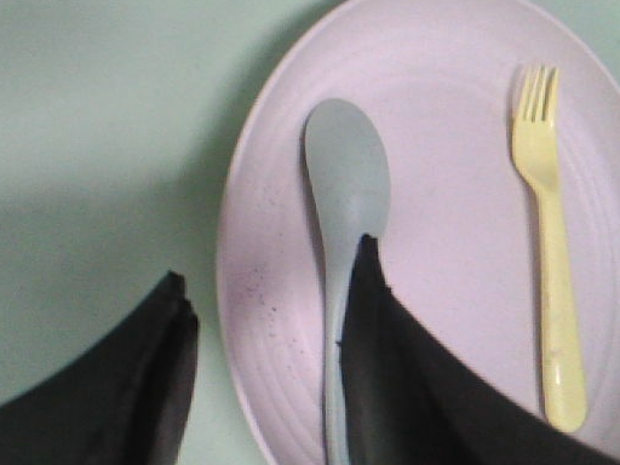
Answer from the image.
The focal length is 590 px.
The spot at pixel x=373, y=24 vs the spot at pixel x=33, y=22: is the first one farther from the camera? True or false?
Answer: true
The spot at pixel x=304, y=127 vs the spot at pixel x=604, y=401: is the first one farther from the camera? True or false?
Answer: false
The spot at pixel x=213, y=417 vs the spot at pixel x=405, y=205: is the first one farther from the camera? True or false?
Answer: false
Checking: how far is the spot at pixel x=212, y=149 from my camera right now? [cm]
Answer: around 20.5 cm
Q: distance between the spot at pixel x=33, y=22 and the spot at pixel x=212, y=149? [cm]
Answer: around 6.9 cm
